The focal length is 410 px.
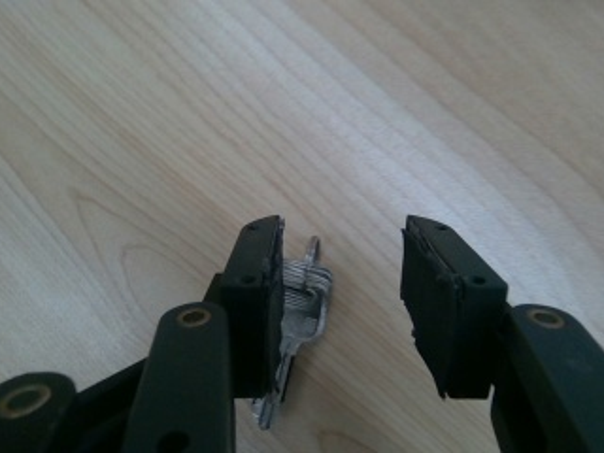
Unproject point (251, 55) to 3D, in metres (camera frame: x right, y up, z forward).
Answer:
(-0.019, 0.066, 0.159)

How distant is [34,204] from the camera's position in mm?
162

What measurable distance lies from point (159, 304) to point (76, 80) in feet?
0.313

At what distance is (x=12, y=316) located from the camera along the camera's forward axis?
0.159 meters

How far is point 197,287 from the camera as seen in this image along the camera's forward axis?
154 mm

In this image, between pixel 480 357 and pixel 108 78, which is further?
pixel 108 78

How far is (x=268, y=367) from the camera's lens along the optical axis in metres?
0.078

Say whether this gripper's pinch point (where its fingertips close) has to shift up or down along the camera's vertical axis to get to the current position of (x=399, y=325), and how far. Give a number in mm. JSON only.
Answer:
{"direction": "down", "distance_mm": 29}

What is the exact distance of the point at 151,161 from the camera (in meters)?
0.159

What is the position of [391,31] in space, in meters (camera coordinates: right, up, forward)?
(0.034, 0.074, 0.155)

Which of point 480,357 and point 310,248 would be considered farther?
point 310,248

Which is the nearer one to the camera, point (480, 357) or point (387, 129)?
point (480, 357)

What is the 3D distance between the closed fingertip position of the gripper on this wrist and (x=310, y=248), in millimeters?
38

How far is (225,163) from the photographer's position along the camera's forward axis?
0.514 feet

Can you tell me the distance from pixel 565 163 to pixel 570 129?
13 millimetres

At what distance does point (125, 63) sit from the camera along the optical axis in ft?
0.534

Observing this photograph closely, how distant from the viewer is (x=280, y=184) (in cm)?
15.4

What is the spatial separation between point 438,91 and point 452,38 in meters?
0.021

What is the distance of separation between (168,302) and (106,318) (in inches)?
0.98

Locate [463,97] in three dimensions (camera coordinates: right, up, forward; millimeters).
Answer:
(60, 48, 151)

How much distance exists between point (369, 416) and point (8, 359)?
0.138 meters

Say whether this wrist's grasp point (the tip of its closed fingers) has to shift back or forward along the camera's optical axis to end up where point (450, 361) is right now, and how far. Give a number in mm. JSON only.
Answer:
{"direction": "back", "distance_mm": 37}

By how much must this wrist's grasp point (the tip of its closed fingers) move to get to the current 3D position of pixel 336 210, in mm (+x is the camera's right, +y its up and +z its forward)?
(2, 12, 40)

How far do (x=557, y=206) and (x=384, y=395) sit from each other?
92mm

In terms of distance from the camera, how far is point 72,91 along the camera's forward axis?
6.45 inches
